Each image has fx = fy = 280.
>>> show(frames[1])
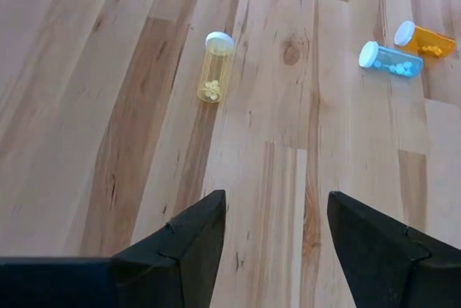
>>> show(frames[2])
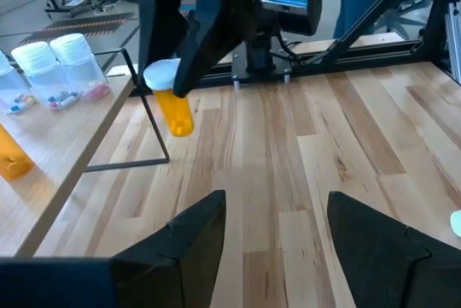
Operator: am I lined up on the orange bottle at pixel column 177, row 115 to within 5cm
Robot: No
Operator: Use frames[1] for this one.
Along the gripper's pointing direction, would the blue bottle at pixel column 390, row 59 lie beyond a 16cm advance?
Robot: Yes
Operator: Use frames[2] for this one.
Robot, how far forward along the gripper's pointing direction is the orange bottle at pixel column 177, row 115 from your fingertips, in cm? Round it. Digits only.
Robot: 11
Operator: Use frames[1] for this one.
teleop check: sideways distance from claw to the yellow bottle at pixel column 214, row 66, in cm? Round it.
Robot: 5 to the left
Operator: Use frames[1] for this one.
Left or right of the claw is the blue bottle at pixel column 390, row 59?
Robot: right
